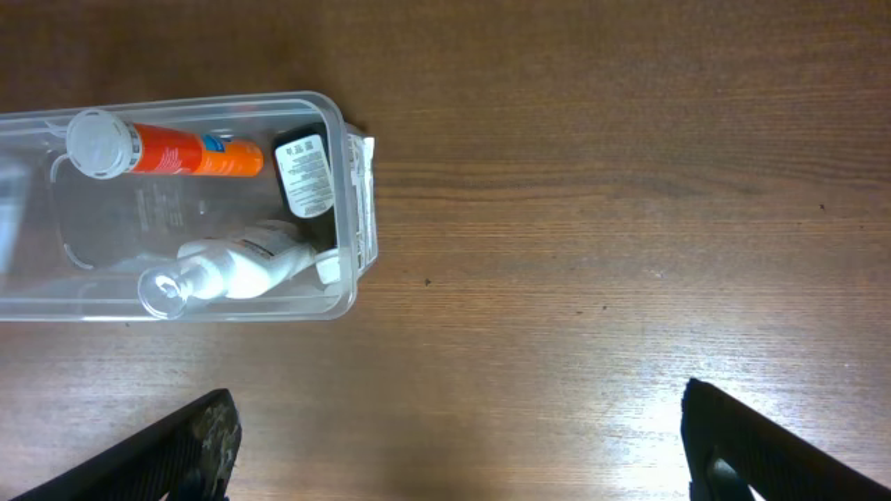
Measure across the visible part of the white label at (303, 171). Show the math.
Real span ~ 5.5 cm
Opposite edges: (296, 140), (315, 216)
Span in the image = sqrt((315 - 296)**2 + (216 - 140)**2) = 78 px
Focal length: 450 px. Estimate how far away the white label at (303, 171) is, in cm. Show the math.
Depth = focal length * real span / span in the image = 450 * 5.5 / 78 = 31.7 cm
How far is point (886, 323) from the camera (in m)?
0.322
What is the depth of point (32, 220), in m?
0.402
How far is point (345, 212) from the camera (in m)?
0.269
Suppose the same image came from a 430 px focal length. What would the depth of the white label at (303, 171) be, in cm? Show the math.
Depth = focal length * real span / span in the image = 430 * 5.5 / 78 = 30.3 cm
